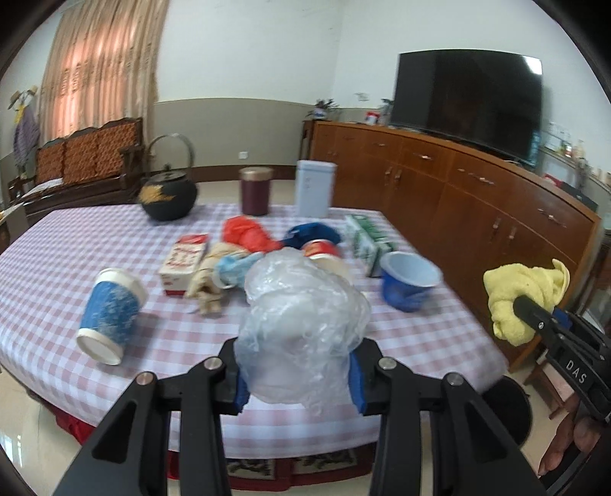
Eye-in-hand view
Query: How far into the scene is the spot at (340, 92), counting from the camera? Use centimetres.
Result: 218 cm
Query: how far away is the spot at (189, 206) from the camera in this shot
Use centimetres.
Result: 47 cm
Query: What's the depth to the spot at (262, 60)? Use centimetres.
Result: 185 cm
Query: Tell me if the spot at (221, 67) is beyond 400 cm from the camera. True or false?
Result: False
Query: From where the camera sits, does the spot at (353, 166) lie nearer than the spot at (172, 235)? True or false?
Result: False
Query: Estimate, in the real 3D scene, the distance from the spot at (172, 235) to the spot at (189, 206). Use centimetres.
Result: 10 cm
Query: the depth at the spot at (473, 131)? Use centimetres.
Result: 89 cm
